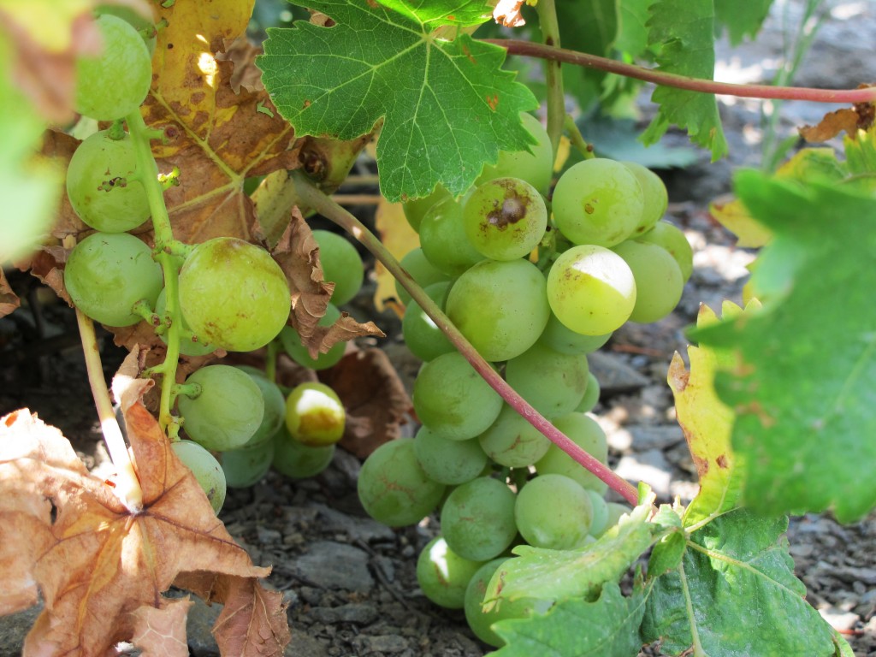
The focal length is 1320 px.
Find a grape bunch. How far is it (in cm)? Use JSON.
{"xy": [538, 352], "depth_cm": 27.4}
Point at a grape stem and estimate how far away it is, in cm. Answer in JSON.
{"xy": [452, 334], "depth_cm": 25.4}
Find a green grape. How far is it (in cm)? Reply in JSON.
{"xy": [233, 294], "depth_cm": 22.7}
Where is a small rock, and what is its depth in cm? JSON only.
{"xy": [335, 567], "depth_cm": 31.0}
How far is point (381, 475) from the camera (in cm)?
29.1
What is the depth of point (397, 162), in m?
0.261
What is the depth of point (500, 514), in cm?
27.6
